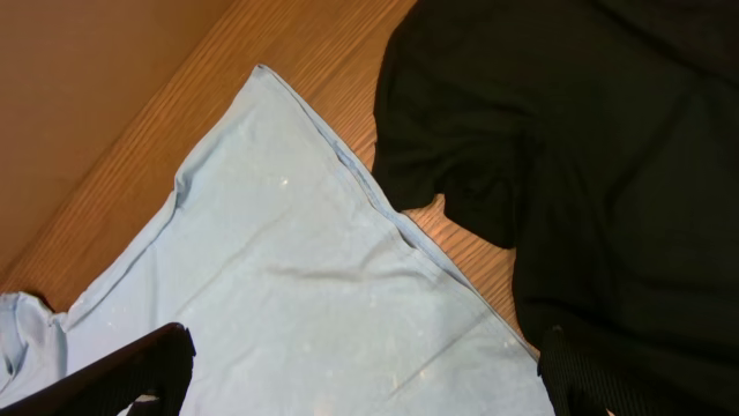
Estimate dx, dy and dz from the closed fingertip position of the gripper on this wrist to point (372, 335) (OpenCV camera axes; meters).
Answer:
(0.007, 0.100, 0.295)

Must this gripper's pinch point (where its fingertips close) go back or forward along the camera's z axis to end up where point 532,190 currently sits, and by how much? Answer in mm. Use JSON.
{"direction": "forward", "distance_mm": 238}

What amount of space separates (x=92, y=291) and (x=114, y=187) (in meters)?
0.137

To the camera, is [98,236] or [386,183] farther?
[98,236]

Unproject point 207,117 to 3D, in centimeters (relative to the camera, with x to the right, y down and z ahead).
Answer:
(-19.7, -11.1, 46.4)

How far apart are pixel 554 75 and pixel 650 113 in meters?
0.089

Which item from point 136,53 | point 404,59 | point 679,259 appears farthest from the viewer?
point 136,53

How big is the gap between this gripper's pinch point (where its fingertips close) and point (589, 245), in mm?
299

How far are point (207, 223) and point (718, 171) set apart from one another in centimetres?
51.3

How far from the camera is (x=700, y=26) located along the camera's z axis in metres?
0.325

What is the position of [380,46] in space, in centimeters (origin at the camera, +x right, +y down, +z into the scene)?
(1.6, -17.7, 41.6)

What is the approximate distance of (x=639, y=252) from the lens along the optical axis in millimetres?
326

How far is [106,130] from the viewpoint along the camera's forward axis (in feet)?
1.551

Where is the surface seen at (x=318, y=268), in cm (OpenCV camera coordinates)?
(-5.3, 6.8, 41.0)

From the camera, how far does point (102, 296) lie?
0.477 meters

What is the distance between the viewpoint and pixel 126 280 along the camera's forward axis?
0.472 m

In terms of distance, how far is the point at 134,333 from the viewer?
0.462 m

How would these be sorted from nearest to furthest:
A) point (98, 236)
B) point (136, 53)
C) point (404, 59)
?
1. point (404, 59)
2. point (136, 53)
3. point (98, 236)

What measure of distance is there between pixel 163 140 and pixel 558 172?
0.457 meters

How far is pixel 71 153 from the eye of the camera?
18.09 inches

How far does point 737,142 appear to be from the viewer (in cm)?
31.6

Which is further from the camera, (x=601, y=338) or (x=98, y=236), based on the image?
(x=98, y=236)

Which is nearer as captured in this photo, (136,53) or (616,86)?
(616,86)

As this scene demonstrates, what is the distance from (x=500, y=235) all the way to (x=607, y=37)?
0.211 metres

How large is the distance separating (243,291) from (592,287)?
1.173 ft

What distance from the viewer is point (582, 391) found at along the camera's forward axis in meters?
0.079

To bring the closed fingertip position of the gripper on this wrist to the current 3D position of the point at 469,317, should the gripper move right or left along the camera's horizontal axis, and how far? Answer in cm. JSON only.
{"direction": "right", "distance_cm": 10.2}
